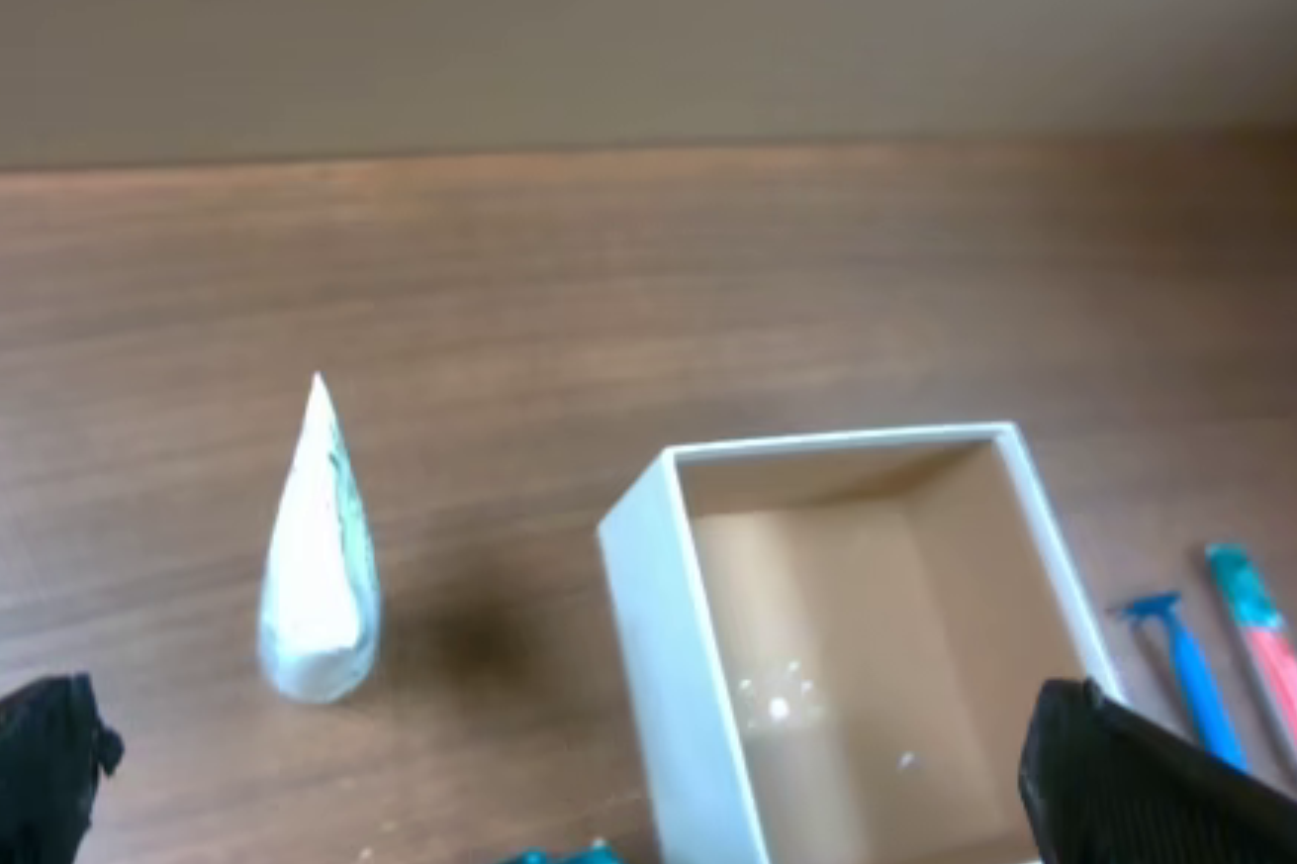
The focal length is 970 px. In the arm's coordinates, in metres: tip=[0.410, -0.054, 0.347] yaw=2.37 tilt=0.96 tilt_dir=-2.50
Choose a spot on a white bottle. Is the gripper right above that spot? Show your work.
White bottle: at (322, 580)
Spot straight below the gripper: (375, 848)
Gap right in the picture ≈ -0.030 m
Gap up in the picture ≈ 0.063 m
Picture right, in the arm's axes = (cos(yaw), sin(yaw)) = (cos(2.37), sin(2.37)) = (-0.717, 0.697)
Picture up, in the arm's axes = (-sin(yaw), cos(yaw)) = (-0.697, -0.717)
Move = gap right × picture right + gap up × picture up = -0.030 × (-0.717, 0.697) + 0.063 × (-0.697, -0.717) = (-0.022, -0.066) m
New position = tip + move = (0.410, -0.054) + (-0.022, -0.066) = (0.388, -0.120) m
Distance to move = √((-0.022)² + (-0.066)²) = 0.070 m
Lined up (within 0.02 m)? 0.070 ≥ 0.02, so no
